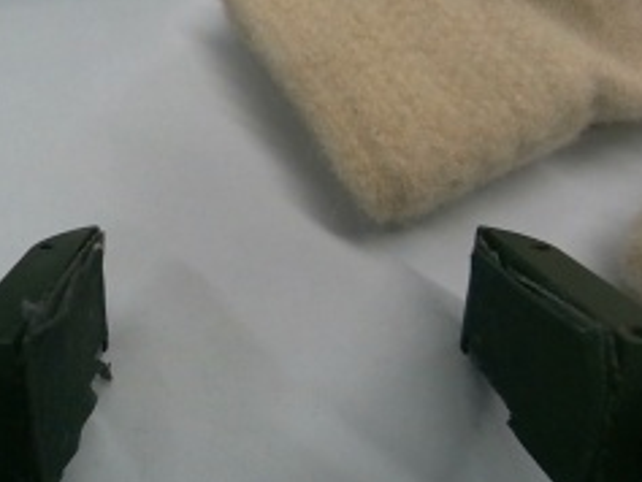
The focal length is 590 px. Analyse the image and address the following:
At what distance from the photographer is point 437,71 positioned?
11.8cm

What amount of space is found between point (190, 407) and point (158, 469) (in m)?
0.011

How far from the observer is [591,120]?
0.125 m

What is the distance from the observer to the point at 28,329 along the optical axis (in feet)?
0.195

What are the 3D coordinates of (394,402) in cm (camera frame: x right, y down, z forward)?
(1.2, 2.8, 10.5)

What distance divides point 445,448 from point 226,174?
2.64 inches

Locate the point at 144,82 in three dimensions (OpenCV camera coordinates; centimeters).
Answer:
(-4.1, -3.7, 13.4)

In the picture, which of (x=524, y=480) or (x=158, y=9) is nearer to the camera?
(x=524, y=480)

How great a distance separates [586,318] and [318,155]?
7.0 centimetres

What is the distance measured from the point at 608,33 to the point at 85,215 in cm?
11.2

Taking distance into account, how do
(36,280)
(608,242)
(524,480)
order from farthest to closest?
(608,242) → (524,480) → (36,280)

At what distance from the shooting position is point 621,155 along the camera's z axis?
0.138m

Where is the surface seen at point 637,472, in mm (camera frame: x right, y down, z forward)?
(35, 26, 71)

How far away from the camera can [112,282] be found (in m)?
0.109

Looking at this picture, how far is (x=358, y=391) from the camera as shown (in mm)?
105

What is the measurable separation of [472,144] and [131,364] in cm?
7.3

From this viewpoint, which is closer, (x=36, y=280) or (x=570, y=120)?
(x=36, y=280)

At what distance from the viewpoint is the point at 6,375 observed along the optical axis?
5.7 centimetres

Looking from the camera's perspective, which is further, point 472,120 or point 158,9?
point 158,9

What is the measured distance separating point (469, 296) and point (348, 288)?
1.05 inches

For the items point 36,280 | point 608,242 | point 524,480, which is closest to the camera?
point 36,280

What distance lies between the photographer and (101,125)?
0.126 m

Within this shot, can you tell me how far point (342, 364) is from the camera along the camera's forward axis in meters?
0.107
